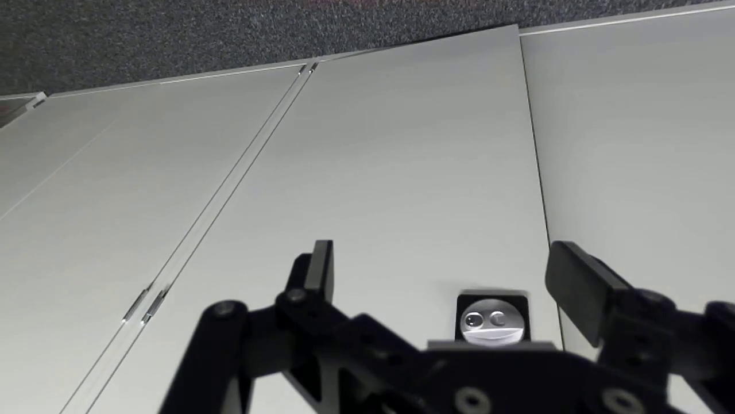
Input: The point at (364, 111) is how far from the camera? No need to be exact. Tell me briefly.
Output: In this image, the depth of the point at (364, 111) is roughly 99 cm.
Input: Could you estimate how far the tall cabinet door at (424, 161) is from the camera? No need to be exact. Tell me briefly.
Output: Measured from the camera, the tall cabinet door at (424, 161) is 77 cm away.
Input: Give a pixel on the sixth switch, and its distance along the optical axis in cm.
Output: I can't see the sixth switch here.
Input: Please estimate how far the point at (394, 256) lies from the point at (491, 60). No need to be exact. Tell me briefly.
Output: A string stretched from the point at (394, 256) to the point at (491, 60) would measure 67 cm.
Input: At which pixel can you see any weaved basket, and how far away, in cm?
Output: No weaved basket in view, so I can't say.
